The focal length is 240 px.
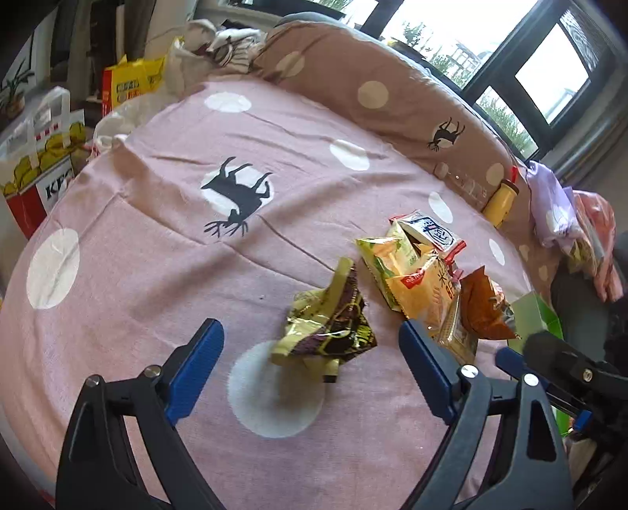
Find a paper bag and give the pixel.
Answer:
(37, 164)

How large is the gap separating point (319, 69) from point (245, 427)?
1.884 ft

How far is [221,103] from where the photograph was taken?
0.27 m

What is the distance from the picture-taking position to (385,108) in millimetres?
444

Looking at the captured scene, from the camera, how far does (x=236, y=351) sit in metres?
0.14

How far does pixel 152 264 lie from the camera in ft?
0.46

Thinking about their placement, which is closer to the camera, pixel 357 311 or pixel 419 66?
pixel 357 311

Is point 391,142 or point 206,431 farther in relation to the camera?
point 391,142

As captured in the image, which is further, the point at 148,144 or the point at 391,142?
the point at 391,142

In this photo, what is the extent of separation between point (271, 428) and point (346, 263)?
0.12 meters

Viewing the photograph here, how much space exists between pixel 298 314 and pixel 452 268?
0.24m

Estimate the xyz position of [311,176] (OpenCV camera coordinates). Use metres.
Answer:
(-0.003, -0.091, 0.264)

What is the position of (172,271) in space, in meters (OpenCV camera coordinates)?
(-0.098, 0.010, 0.144)

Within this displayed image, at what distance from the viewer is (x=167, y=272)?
5.59 inches

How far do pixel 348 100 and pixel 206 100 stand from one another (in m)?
0.31

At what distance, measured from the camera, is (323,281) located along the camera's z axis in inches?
8.03

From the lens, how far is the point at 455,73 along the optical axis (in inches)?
31.22

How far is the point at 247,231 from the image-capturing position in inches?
7.16
